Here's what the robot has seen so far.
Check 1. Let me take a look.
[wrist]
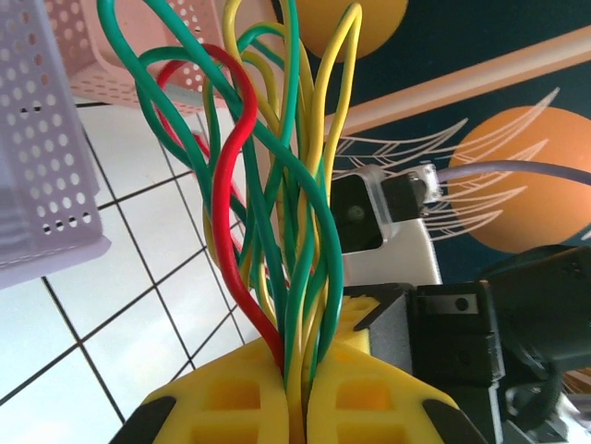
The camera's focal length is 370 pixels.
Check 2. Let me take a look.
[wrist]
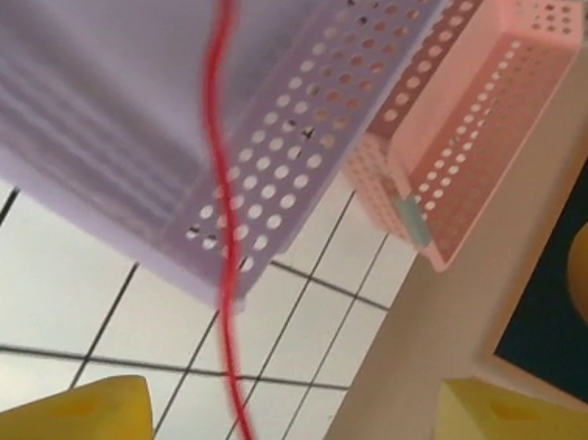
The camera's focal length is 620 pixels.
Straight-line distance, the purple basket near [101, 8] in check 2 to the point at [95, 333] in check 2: 19.7 centimetres.
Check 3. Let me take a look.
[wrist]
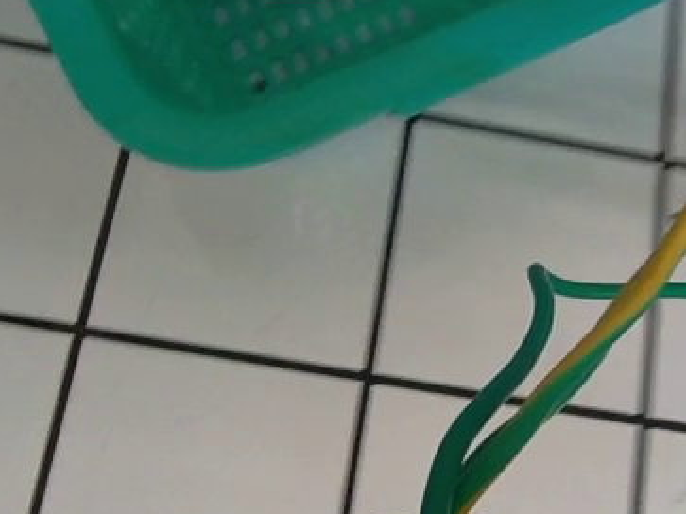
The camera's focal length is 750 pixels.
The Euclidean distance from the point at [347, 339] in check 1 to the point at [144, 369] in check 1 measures 31.4 centimetres.
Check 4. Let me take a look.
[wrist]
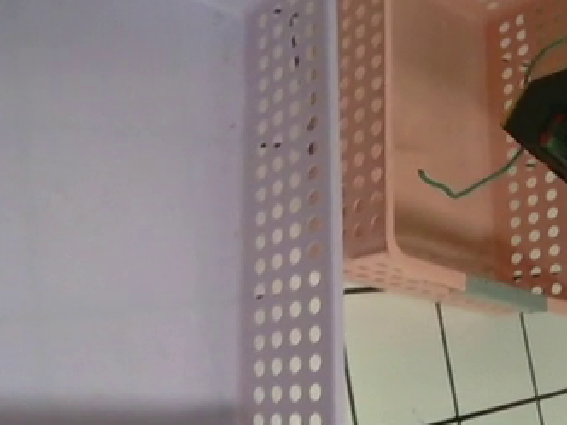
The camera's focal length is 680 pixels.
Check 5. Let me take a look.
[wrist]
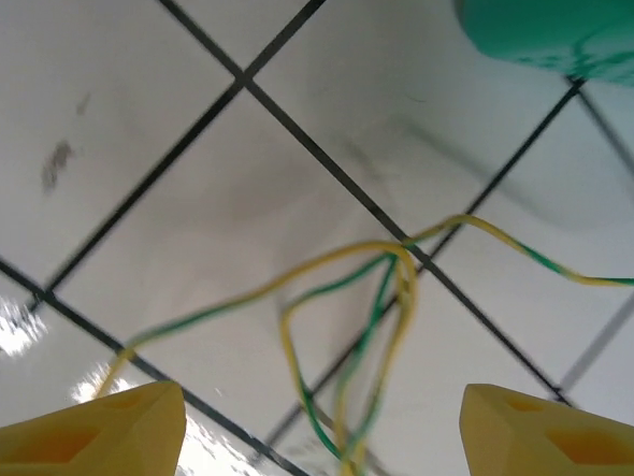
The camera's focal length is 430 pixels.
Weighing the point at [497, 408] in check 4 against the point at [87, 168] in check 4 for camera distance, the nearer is the point at [87, 168] in check 4.
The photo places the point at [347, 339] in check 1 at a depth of 12.9 centimetres.
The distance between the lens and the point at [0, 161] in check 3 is 27.7 centimetres.
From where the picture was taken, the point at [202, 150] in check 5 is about 14.8 centimetres away.
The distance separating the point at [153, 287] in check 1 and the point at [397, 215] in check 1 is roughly 30.6 centimetres.
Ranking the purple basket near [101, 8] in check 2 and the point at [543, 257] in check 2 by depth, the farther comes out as the point at [543, 257] in check 2.
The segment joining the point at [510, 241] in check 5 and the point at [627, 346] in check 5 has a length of 9.1 centimetres.
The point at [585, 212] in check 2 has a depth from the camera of 69.9 centimetres.
